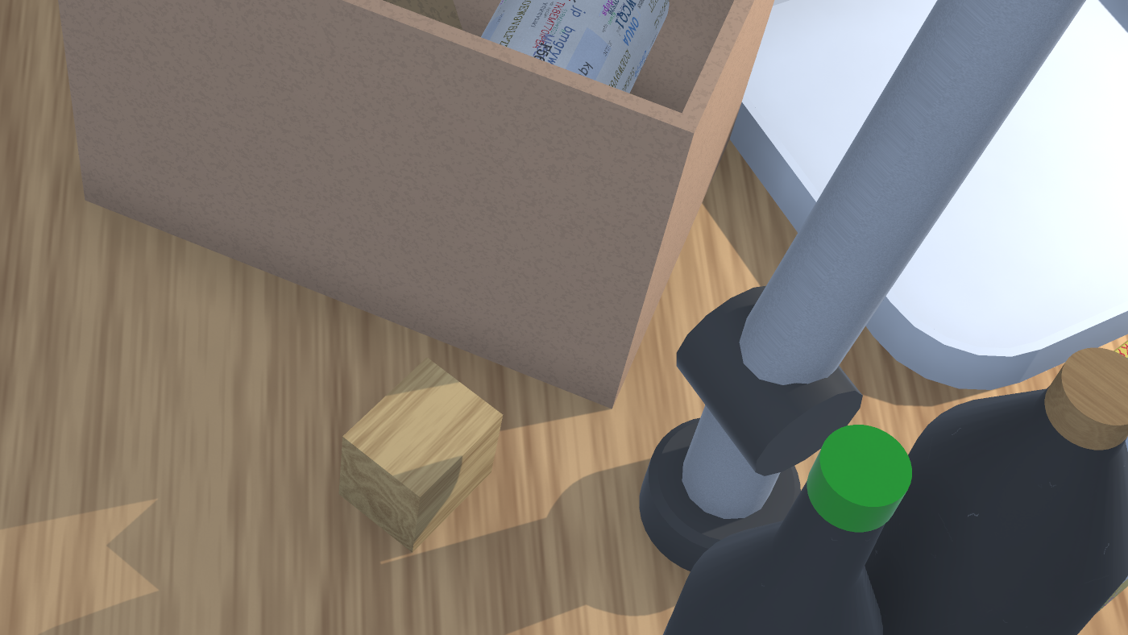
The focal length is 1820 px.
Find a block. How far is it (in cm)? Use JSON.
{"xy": [419, 454], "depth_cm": 84.1}
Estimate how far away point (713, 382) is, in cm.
79.3
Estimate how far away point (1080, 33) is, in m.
1.132
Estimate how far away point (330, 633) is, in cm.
84.5
